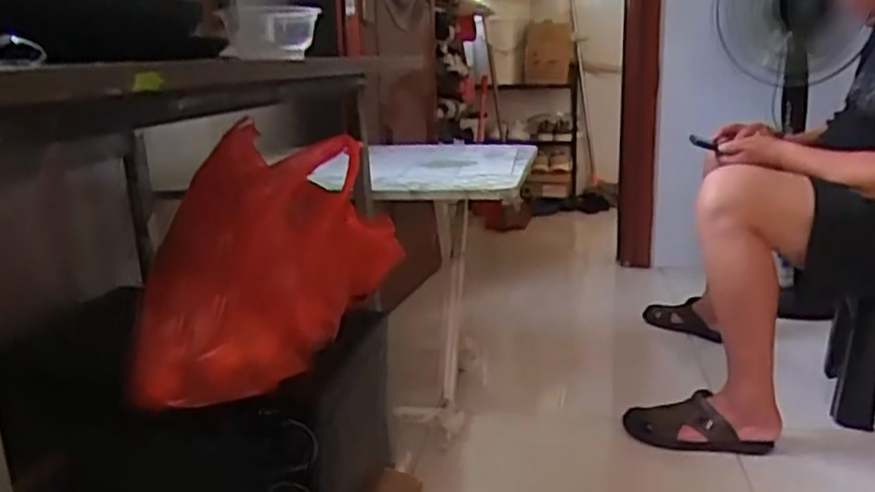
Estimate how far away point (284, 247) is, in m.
0.83
